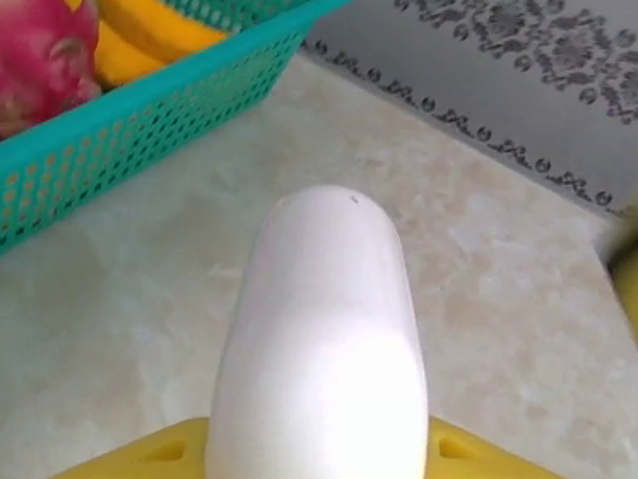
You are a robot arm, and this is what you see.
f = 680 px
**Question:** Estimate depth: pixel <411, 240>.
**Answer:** About 45.2 centimeters.

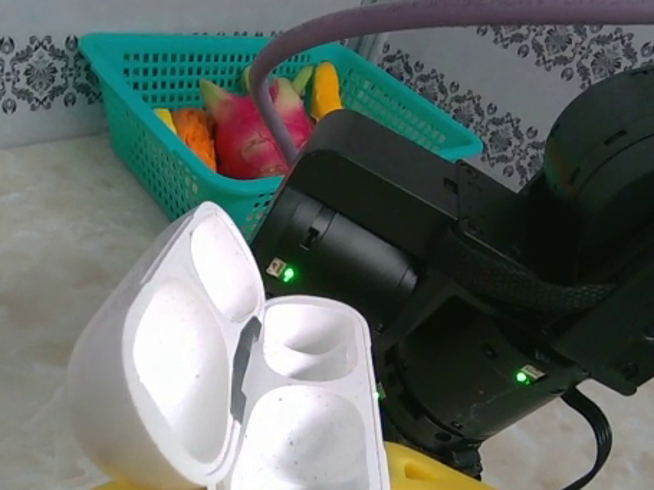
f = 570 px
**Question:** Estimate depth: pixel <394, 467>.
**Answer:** About 7.5 centimeters.

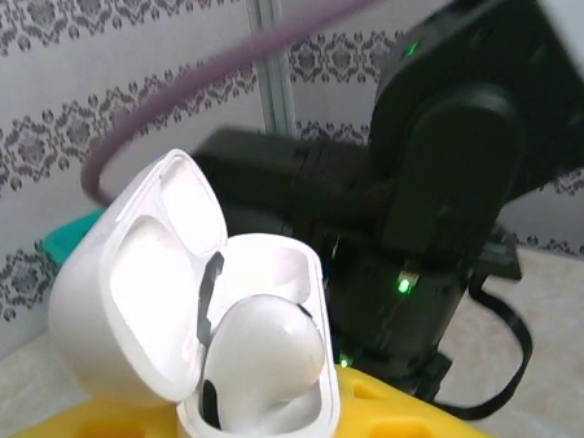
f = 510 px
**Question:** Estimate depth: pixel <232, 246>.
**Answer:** About 10.0 centimeters.

